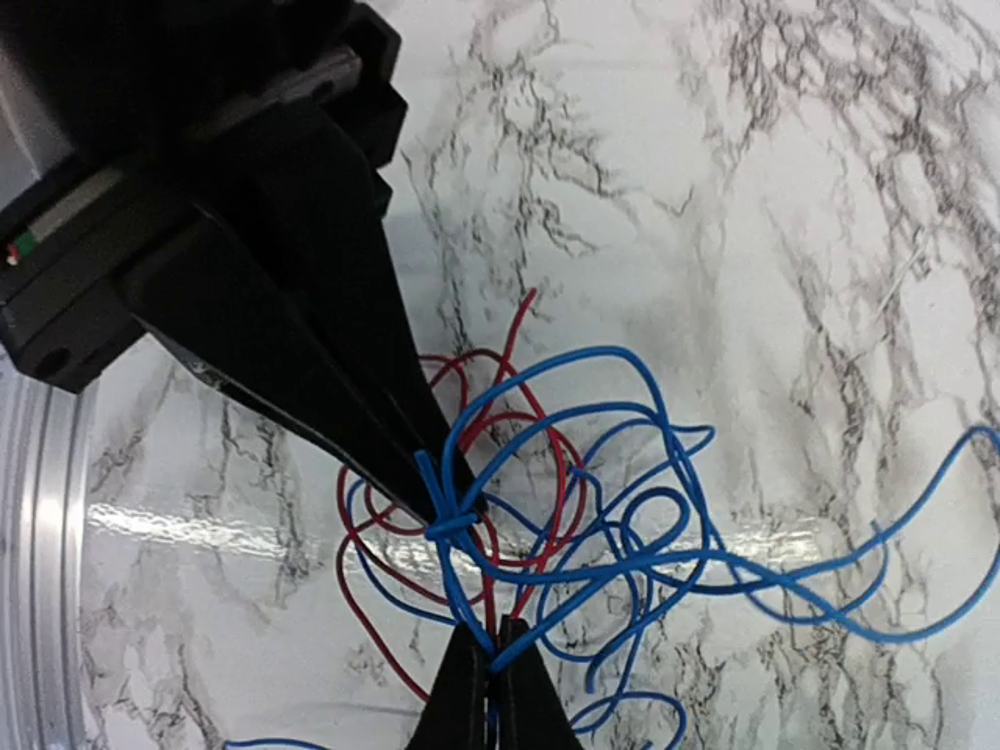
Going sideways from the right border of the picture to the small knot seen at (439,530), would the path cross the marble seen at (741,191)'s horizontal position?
Yes.
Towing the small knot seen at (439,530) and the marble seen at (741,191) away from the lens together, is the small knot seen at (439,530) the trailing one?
Yes.
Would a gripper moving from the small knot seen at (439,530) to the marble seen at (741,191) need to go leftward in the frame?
No.
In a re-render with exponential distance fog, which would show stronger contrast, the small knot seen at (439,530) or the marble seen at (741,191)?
The small knot.
